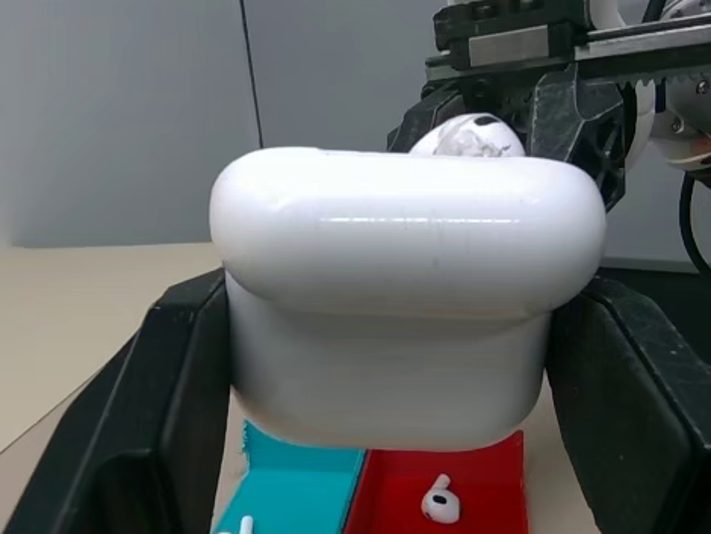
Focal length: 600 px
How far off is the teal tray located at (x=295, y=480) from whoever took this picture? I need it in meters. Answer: 0.301 meters
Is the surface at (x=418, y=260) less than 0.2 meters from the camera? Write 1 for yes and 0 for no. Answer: 1
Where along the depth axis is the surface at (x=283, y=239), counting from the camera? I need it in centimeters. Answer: 7.0 centimeters
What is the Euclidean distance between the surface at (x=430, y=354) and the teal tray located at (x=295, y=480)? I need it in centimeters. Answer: 23.8 centimeters
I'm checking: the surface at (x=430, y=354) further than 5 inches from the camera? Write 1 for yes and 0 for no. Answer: 0
